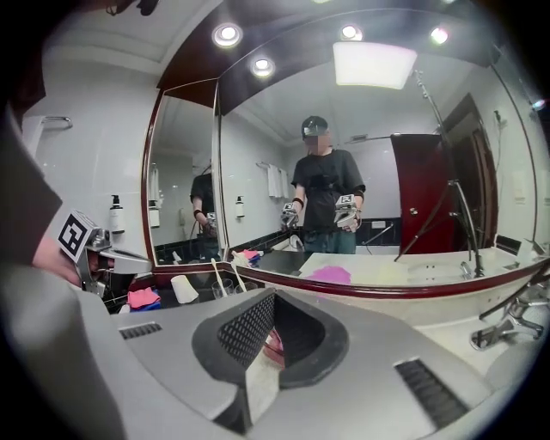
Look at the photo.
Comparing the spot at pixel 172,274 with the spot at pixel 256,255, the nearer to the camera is the spot at pixel 172,274.
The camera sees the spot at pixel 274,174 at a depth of 1.446 metres.
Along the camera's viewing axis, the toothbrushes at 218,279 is 0.448 metres out.
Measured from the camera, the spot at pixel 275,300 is 0.099 metres away.
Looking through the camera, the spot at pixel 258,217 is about 1.254 metres away.
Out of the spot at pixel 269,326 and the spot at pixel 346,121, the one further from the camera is the spot at pixel 346,121.
